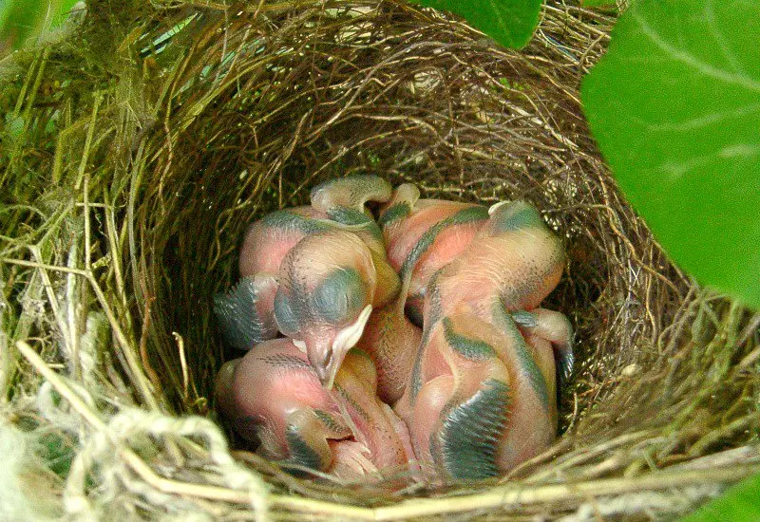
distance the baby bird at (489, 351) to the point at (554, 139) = 0.06 metres
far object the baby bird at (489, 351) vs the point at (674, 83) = the baby bird at (489, 351)
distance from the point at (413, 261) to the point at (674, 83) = 0.09 metres
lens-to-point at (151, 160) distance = 0.21 metres
